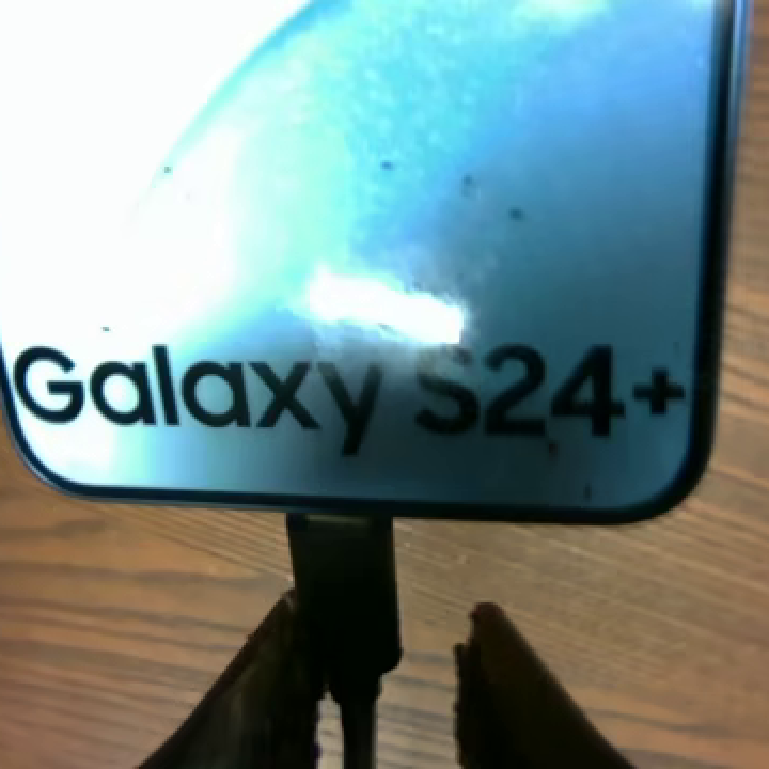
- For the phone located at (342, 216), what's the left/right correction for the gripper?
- left: 0.2 in
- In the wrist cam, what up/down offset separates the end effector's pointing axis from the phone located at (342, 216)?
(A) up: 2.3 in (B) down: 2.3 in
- A
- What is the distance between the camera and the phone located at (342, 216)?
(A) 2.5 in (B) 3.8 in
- A
